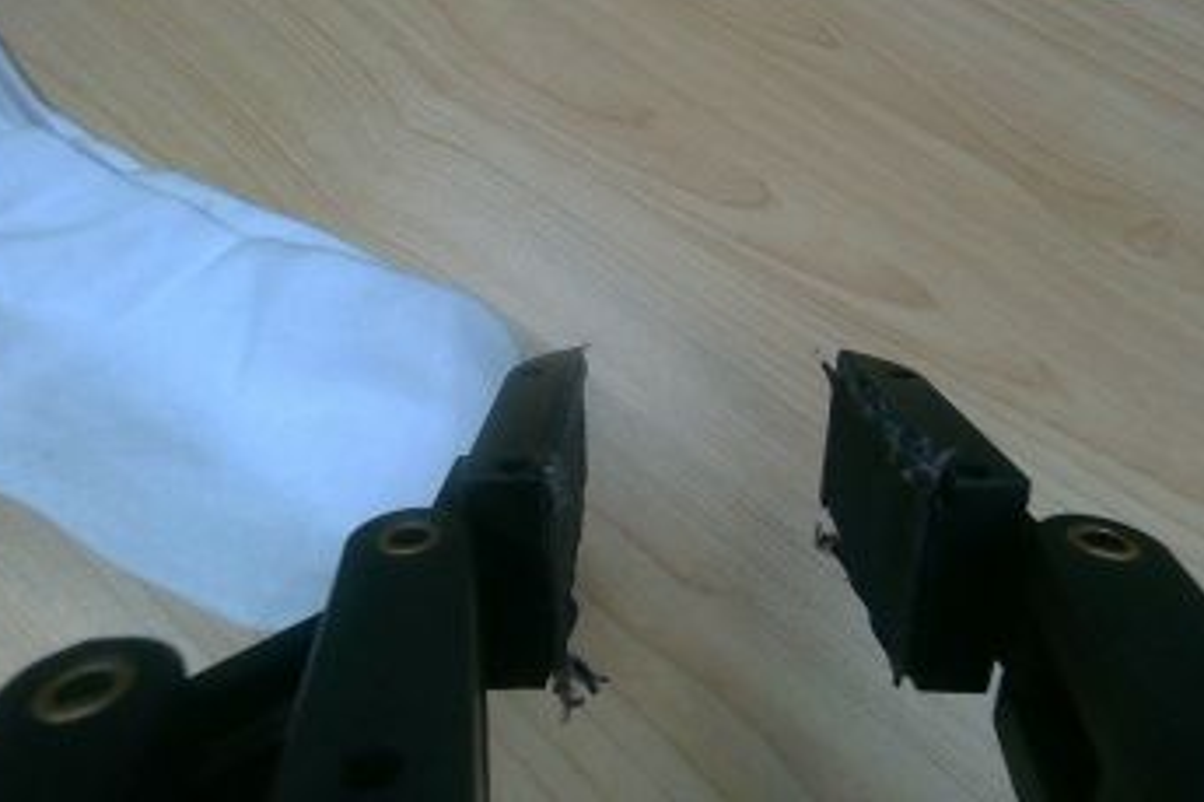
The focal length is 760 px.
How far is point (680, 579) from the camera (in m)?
0.164
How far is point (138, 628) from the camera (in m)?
0.153
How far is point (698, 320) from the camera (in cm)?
19.0
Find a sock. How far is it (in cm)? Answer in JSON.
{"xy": [176, 372], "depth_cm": 17.2}
